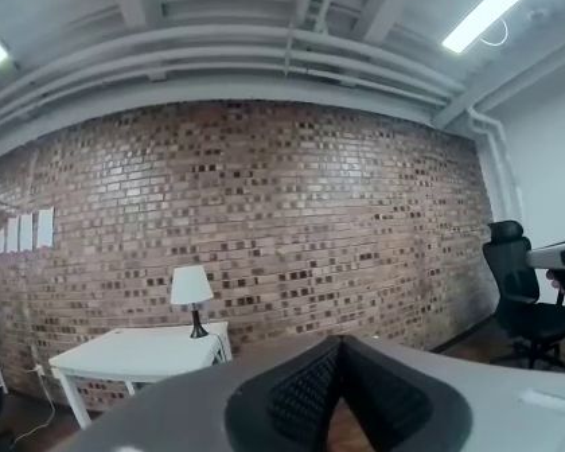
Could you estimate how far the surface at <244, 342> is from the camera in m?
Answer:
1.24
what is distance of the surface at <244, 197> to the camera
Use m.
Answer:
1.41
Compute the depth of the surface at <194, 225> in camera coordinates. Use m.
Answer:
1.35
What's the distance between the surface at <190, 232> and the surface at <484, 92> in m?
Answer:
2.72
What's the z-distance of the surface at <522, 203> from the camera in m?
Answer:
1.14
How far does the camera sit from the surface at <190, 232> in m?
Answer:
1.34
